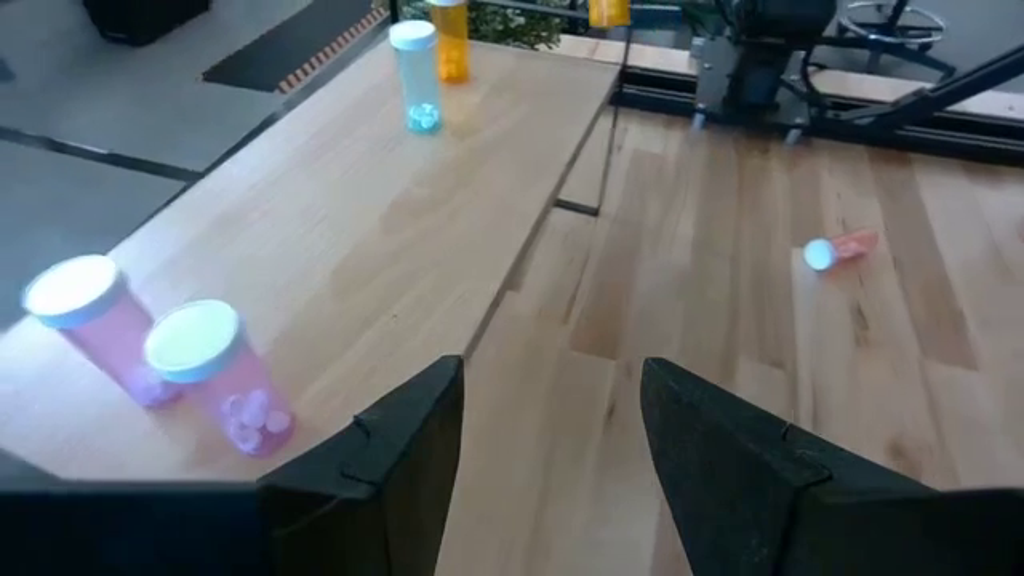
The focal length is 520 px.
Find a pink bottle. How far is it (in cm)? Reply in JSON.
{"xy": [80, 298], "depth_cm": 16.3}
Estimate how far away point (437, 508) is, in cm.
8.0
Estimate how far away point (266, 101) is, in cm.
232.6
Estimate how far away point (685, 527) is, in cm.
8.7
